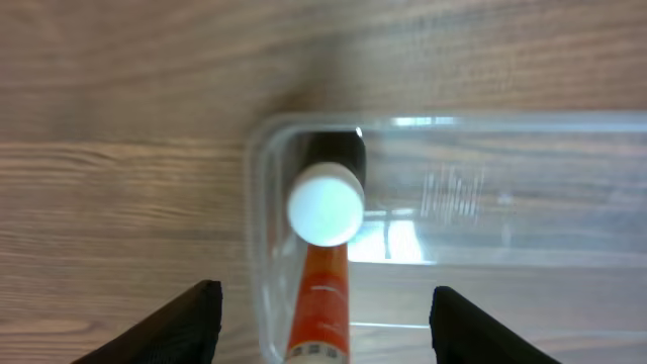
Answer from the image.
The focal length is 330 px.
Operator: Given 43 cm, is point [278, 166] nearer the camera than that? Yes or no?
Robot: yes
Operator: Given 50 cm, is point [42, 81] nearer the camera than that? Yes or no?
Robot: yes
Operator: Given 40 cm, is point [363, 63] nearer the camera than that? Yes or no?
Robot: yes
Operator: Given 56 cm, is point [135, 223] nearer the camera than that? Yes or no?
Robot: yes
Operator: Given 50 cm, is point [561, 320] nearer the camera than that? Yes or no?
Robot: yes
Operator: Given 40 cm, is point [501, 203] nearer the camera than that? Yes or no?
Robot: yes
